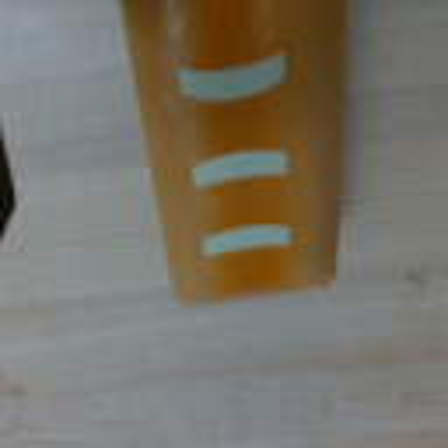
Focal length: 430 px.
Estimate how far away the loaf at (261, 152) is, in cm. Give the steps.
Real size ≈ 4.4 cm
Edges: (148, 152), (341, 152)
Size in the image = 341 − 148 = 193 px
Distance from the camera = focal length × real size ÷ size in the image = 430 × 4.4 ÷ 193 = 9.8 cm
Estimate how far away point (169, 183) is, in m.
0.101
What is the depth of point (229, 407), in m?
0.175
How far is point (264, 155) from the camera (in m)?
0.093
